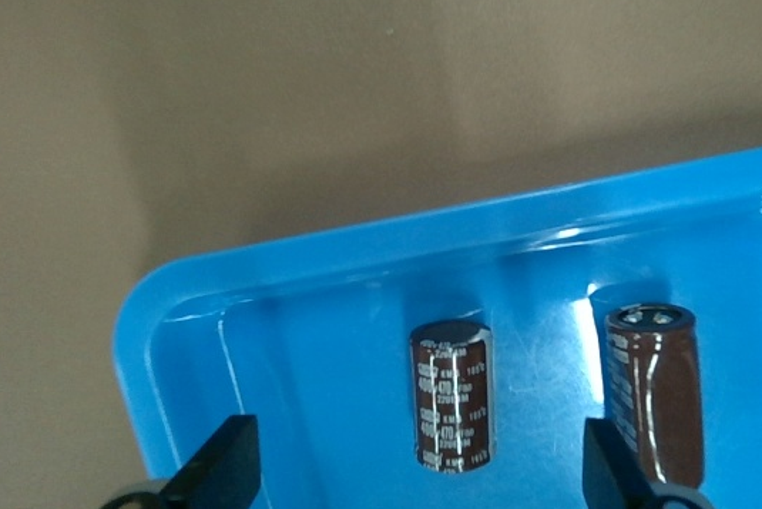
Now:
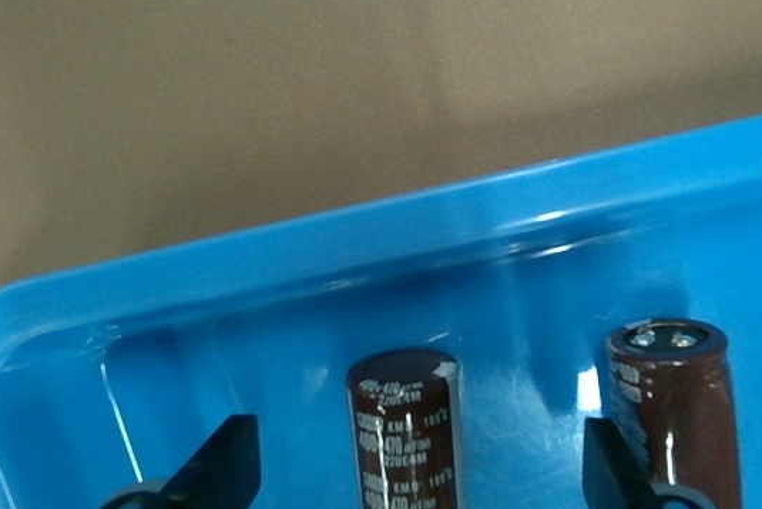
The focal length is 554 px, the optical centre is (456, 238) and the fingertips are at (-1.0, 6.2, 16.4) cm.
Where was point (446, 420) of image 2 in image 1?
[483, 371]
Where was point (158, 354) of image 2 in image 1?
[265, 315]
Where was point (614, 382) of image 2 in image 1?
[609, 349]
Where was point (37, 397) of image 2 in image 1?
[178, 344]
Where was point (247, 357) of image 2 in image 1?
[332, 319]
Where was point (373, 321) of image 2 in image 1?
[428, 297]
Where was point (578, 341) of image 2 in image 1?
[584, 317]
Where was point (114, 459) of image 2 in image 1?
[226, 394]
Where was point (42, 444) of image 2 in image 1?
[181, 379]
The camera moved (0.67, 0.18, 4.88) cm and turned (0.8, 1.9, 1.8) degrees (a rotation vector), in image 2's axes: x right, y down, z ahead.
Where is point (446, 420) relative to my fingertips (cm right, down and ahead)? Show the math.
In image 1: (483, 371)
Lens distortion: small
Without the rotation = (483, 371) rotated by (-0.8, -1.9, -1.8) degrees = (469, 378)
Shift in y = 378 - 420 = -42 px
Pixels from centre = 378 - 238 = 140 px
Depth = (focal length * move down - pixels from centre * move ahead) / shift = (554 * 0.18 - 140 * 4.88) / (-42) = (99.72 - 683.2) / (-42) = -583.48 / (-42) = 13.9 cm
Right of the camera = (x - centre x) * depth / focal length = (446 - 456) * 13.9 / 554 = -0.3 cm
Down from the camera = (y - centre y) * depth / focal length = (420 - 238) * 13.9 / 554 = 4.6 cm
Offset = (right, down, depth) - fingertips = (-0.3, 4.6, 13.9) - (-1.0, 6.2, 16.4) = (0.7, -1.6, -2.5) cm
Would the fingertips close on that exact spot? no
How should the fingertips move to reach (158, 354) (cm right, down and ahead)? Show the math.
In image 1: (265, 315)
Lens distortion: small
Without the rotation = (265, 315) rotated by (-0.8, -1.9, -1.8) degrees = (246, 330)
Shift in x = 246 - 158 = 88 px
Pixels from centre = 246 - 456 = -210 px
Depth = (focal length * move right - pixels from centre * move ahead) / shift = (554 * 0.67 - (-210) * 4.88) / 88 = (371.18 - (-1024.8)) / 88 = 1395.98 / 88 = 15.9 cm
Right of the camera = (x - centre x) * depth / focal length = (158 - 456) * 15.9 / 554 = -8.6 cm
Down from the camera = (y - centre y) * depth / focal length = (354 - 238) * 15.9 / 554 = 3.3 cm
Offset = (right, down, depth) - fingertips = (-8.6, 3.3, 15.9) - (-1.0, 6.2, 16.4) = (-7.6, -2.9, -0.5) cm
Would the fingertips close on that exact spot? no
